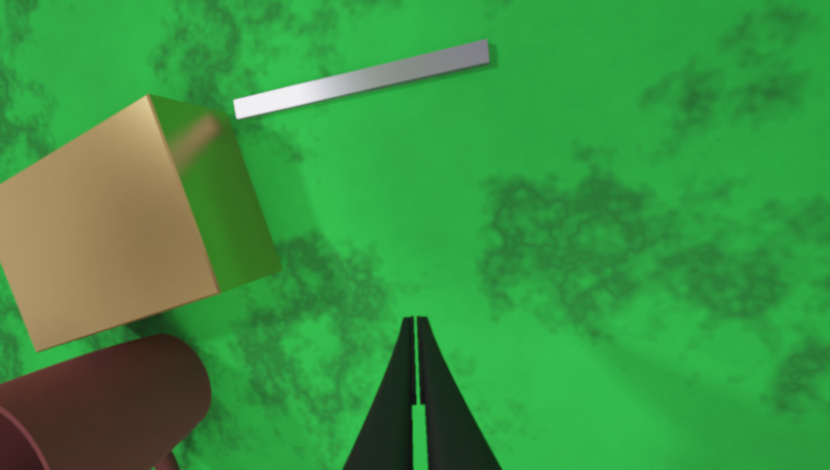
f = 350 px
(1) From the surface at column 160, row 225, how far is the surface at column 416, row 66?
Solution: 127 millimeters.
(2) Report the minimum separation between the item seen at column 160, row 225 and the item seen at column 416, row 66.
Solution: 7 millimeters.
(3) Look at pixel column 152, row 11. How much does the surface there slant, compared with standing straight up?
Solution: 90°.
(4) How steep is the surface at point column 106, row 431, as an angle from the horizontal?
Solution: 89°.
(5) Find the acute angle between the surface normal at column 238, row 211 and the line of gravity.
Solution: 90°.
